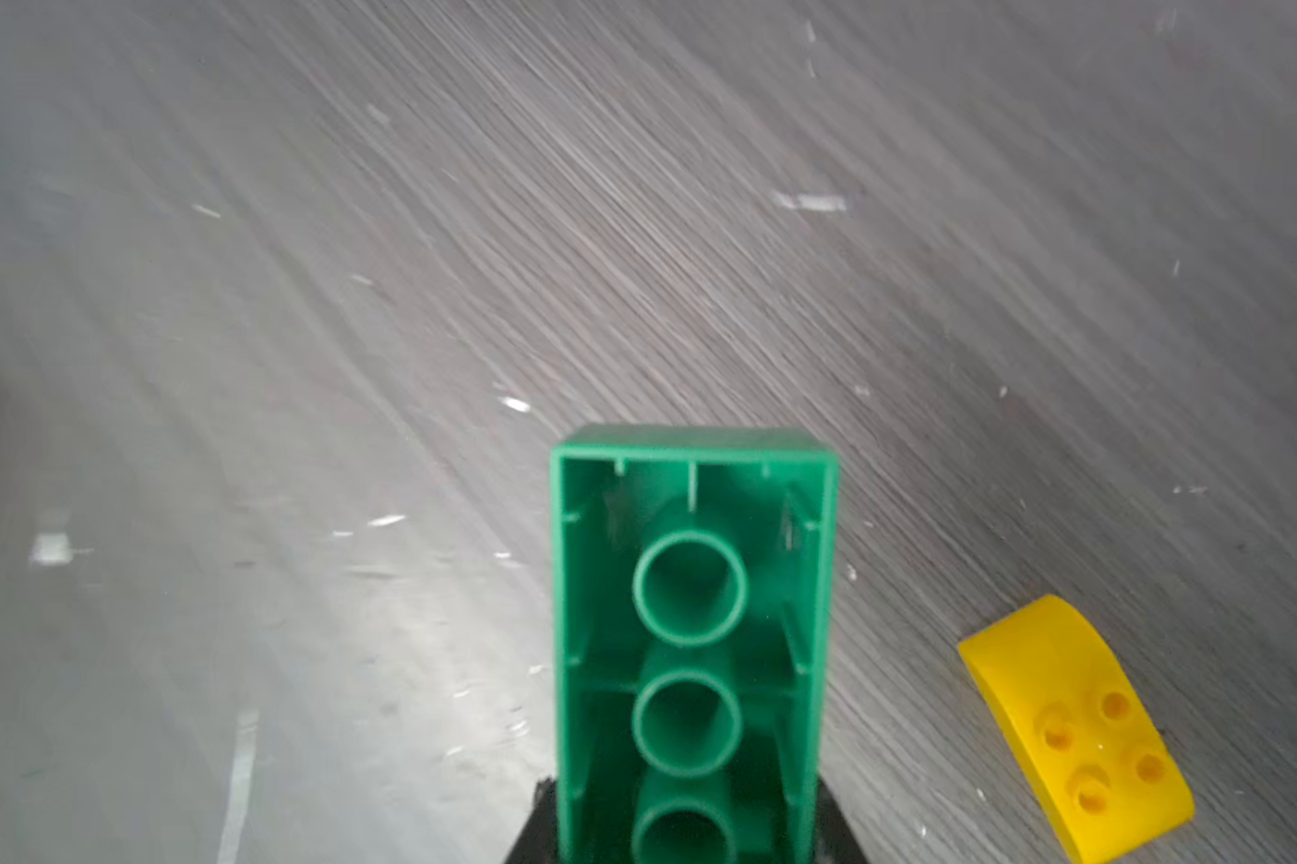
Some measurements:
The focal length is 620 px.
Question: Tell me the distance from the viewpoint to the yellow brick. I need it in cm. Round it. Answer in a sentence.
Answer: It's about 16 cm away.

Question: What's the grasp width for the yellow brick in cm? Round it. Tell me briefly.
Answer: 3 cm

